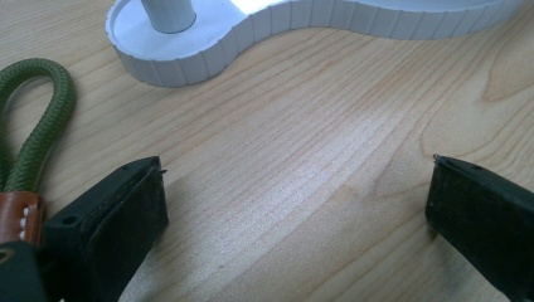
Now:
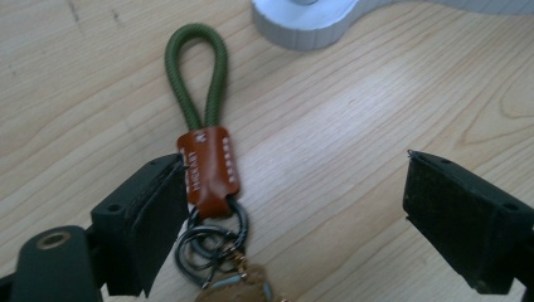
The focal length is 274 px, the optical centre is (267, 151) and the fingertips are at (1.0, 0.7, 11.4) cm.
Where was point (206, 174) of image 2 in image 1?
out of view
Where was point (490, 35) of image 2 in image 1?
[403, 62]
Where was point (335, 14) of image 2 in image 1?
[207, 42]
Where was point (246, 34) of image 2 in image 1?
[108, 71]
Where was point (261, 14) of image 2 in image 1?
[113, 44]
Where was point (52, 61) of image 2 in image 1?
out of view
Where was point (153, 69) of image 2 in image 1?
out of view
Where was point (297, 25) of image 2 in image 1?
[156, 55]
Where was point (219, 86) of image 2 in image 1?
[48, 133]
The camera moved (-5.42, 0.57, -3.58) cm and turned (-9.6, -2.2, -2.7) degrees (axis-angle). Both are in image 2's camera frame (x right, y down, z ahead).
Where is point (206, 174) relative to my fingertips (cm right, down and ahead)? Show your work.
Match in image 1: out of view, so can't triangulate
Depth ~ 11.9 cm
Right of the camera = (x - centre x) * depth / focal length = (206 - 267) * 11.9 / 274 = -2.6 cm
Down from the camera = (y - centre y) * depth / focal length = (174 - 151) * 11.9 / 274 = 1.0 cm
From the fingertips = (right, down, depth) - fingertips = (-2.6, 1.0, 11.9) - (1.0, 0.7, 11.4) = (-3.6, 0.3, 0.5) cm
Between the fingers? maybe
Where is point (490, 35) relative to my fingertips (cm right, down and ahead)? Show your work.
Match in image 1: (403, 62)
Lens distortion: small
Without the rotation = (403, 62) rotated by (9.6, 2.2, 2.7) degrees = (432, 13)
Shift in x = 432 - 490 = -58 px
Pixels from centre = 432 - 267 = 165 px
Depth = (focal length * move right - pixels from centre * move ahead) / shift = (274 * (-5.42) - 165 * (-3.58)) / (-58) = (-1485.08 - (-590.7)) / (-58) = -894.38 / (-58) = 15.4 cm
Right of the camera ~ 12.7 cm
Down from the camera ~ -6.6 cm
From the fingertips = (right, down, depth) - fingertips = (12.7, -6.6, 15.4) - (1.0, 0.7, 11.4) = (11.7, -7.3, 4.0) cm
Between the fingers? no
